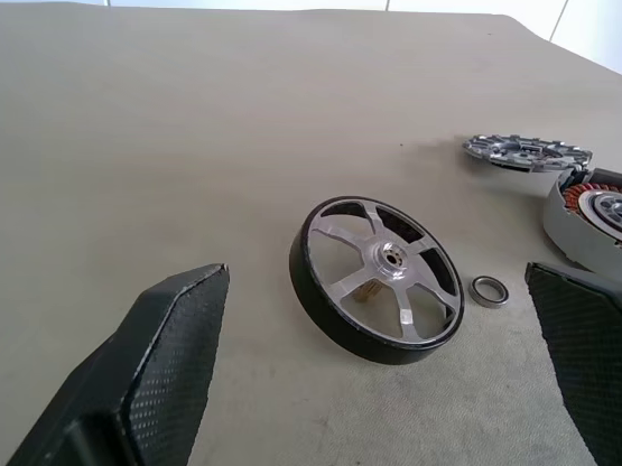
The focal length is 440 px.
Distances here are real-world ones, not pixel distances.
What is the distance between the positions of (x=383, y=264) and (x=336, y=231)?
0.097 feet

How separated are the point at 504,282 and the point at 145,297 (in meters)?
0.226

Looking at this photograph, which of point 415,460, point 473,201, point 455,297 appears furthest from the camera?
point 473,201

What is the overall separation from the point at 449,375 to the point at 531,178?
0.225 meters

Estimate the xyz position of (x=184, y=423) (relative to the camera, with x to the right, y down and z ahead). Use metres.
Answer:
(-0.021, 0.032, 0.075)

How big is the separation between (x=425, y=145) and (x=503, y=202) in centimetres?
8.8

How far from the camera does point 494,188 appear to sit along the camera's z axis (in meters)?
0.333

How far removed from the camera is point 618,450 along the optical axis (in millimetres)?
68

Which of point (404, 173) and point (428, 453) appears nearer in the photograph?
point (428, 453)

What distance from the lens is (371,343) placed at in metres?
0.179

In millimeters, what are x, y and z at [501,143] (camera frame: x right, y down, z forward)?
(155, -73, 354)

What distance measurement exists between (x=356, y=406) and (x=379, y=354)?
0.023 meters

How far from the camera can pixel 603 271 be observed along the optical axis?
258 millimetres

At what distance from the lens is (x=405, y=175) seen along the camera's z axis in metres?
0.332

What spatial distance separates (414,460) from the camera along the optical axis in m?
0.164

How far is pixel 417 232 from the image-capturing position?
23.8cm

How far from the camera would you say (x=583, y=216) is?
0.268m

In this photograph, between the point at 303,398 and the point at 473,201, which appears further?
the point at 473,201

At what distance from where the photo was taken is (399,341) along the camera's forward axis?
180mm

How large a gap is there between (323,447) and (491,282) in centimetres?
13.9

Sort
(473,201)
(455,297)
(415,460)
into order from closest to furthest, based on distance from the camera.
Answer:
(415,460), (455,297), (473,201)

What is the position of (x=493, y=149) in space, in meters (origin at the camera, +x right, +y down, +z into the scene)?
(0.145, -0.067, 0.346)

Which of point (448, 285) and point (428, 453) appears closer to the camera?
point (428, 453)
